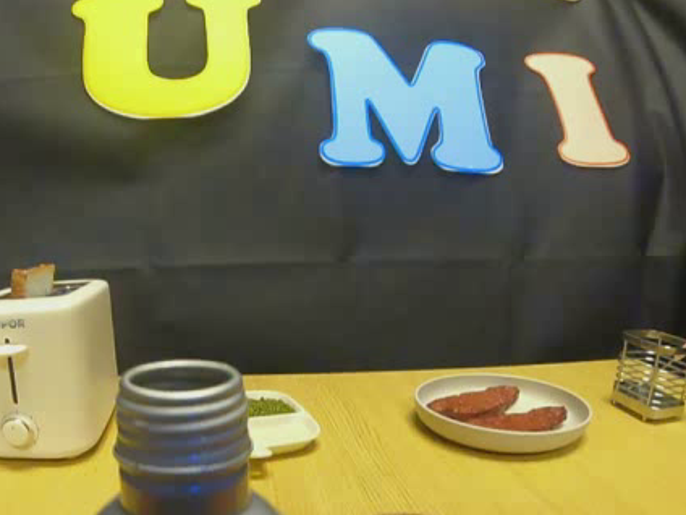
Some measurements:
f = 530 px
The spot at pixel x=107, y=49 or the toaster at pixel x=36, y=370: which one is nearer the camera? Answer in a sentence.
Weighing the spot at pixel x=107, y=49 against the toaster at pixel x=36, y=370 for camera distance, the nearer is the toaster at pixel x=36, y=370.

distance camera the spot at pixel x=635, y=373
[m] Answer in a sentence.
Along the camera's viewing axis, the spot at pixel x=635, y=373 is 0.624 metres out.

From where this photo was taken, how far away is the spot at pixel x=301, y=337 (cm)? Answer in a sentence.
Seen from the camera, the spot at pixel x=301, y=337 lies at a depth of 81.5 centimetres.

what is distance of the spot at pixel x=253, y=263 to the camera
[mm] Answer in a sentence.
The spot at pixel x=253, y=263 has a depth from the camera of 799 millimetres.

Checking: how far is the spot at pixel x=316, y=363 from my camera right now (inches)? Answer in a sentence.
The spot at pixel x=316, y=363 sits 32.3 inches from the camera.

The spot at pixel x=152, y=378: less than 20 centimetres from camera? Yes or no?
Yes

